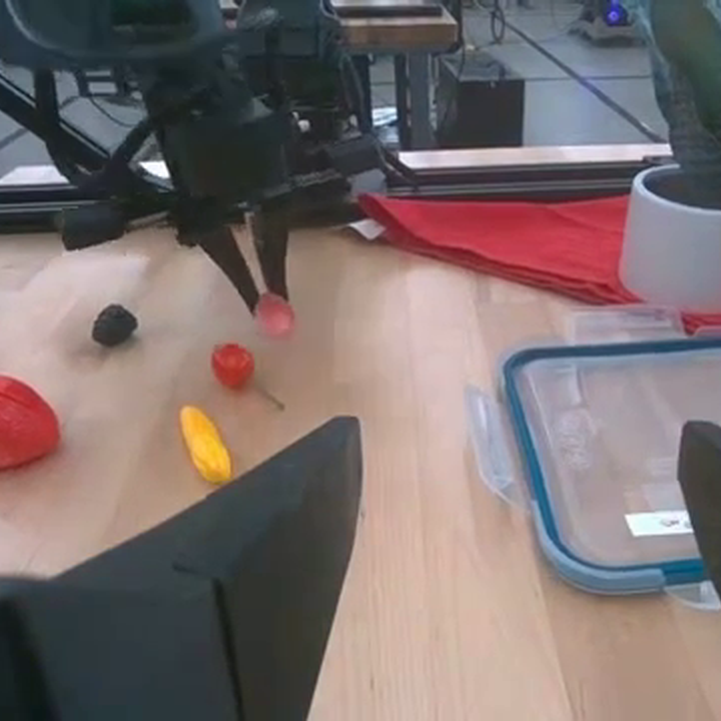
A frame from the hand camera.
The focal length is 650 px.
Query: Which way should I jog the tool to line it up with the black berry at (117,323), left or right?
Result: left
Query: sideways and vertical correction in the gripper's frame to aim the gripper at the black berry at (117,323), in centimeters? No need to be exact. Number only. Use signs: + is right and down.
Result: (-23, 7)
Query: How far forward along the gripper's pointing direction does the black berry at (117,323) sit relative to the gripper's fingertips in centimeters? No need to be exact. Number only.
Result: 30
